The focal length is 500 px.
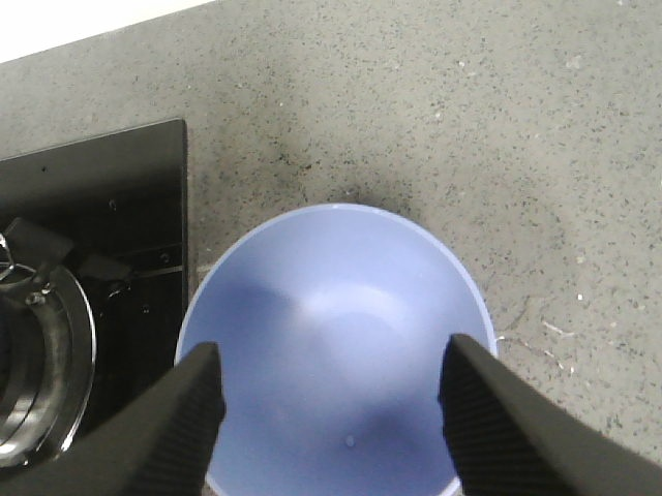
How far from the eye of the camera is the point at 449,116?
13.24 inches

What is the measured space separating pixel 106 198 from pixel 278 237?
0.177m

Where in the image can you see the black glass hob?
[94, 207]

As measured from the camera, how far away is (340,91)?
36.3 cm

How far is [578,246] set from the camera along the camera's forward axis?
289 millimetres

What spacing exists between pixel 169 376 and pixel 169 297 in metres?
0.255

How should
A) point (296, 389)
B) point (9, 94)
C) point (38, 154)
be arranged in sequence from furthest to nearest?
point (9, 94), point (38, 154), point (296, 389)

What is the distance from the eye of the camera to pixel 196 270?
13.51 inches

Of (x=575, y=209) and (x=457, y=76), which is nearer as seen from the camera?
(x=575, y=209)

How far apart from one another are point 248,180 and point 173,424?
28.5 centimetres

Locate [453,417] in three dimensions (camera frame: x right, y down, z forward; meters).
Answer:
(0.025, 0.038, 0.107)

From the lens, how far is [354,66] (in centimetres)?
36.6

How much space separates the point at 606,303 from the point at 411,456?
13.4cm

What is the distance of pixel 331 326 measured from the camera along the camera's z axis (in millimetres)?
301

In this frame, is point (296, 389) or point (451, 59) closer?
point (296, 389)

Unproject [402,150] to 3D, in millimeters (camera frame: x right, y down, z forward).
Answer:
(45, -58, 336)

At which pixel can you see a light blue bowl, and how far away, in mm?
(331, 311), 303 mm

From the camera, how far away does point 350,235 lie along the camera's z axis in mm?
268

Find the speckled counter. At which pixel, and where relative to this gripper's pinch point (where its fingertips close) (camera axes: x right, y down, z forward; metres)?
(517, 155), offset (0.113, -0.083, 0.199)

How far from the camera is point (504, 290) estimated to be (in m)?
0.291
